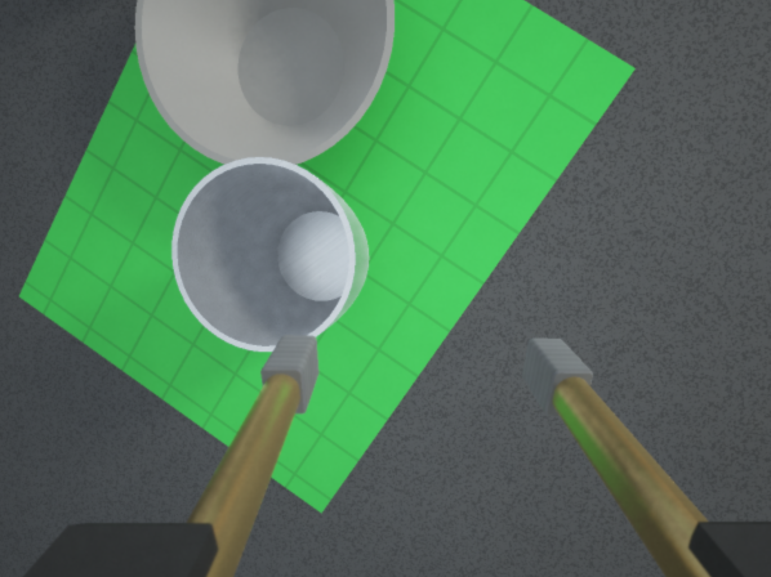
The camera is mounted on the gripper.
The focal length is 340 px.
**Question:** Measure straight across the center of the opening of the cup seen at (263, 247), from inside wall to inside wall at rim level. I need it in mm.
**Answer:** 91

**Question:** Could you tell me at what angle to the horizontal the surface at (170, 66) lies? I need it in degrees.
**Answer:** 50

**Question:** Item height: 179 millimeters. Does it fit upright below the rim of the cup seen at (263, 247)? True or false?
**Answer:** false

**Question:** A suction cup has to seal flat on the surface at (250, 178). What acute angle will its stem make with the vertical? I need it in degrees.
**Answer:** 87

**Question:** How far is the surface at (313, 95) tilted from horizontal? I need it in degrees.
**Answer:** 0

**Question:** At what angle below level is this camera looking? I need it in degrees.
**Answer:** 79

